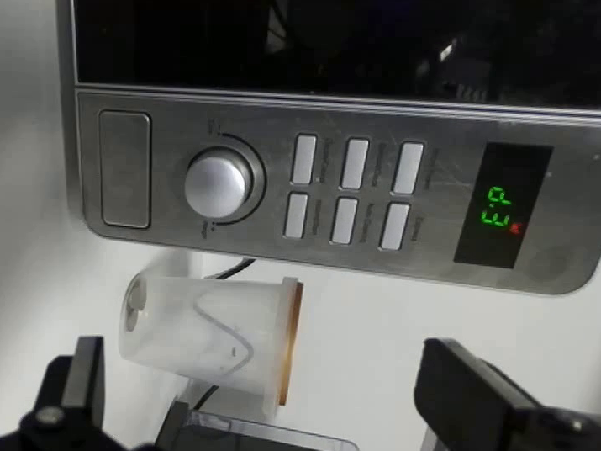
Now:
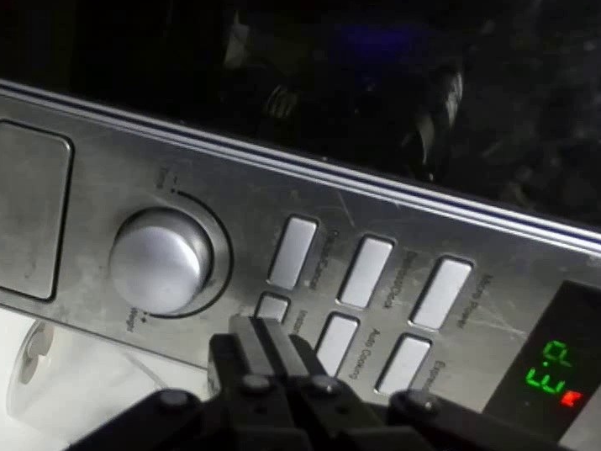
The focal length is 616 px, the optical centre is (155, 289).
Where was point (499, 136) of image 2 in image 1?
[421, 55]
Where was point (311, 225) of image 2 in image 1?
[312, 138]
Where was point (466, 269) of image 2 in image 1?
[420, 147]
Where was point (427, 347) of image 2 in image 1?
[407, 208]
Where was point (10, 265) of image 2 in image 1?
[118, 208]
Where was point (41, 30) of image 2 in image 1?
[122, 47]
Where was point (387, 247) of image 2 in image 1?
[364, 143]
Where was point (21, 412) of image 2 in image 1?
[131, 355]
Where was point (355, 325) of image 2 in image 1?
[355, 202]
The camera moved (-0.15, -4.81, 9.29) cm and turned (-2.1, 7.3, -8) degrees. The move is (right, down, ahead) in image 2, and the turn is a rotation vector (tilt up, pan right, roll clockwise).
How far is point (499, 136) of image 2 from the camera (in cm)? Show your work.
In image 1: (421, 55)
Lens distortion: small
Without the rotation = (421, 55) rotated by (2.1, -7.3, 8) degrees = (365, 74)
Disparity in x = 365 - 499 = -134 px
Pixels from centre = 365 - 155 = 210 px
Depth = (focal length * move right - pixels from centre * move ahead) / disparity = (616 * (-0.15) - 210 * 9.29) / (-134) = (-92.4 - 1950.9) / (-134) = -2043.3 / (-134) = 15.2 cm
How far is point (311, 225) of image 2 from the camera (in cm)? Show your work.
In image 1: (312, 138)
Lens distortion: small
Without the rotation = (312, 138) rotated by (2.1, -7.3, 8) degrees = (252, 136)
Disparity in y = 136 - 225 = -89 px
Pixels from centre = 136 - 289 = -153 px
Depth = (focal length * move down - pixels from centre * move ahead) / disparity = (616 * (-4.81) - (-153) * 9.29) / (-89) = (-2962.96 - (-1421.37)) / (-89) = -1541.59 / (-89) = 17.3 cm
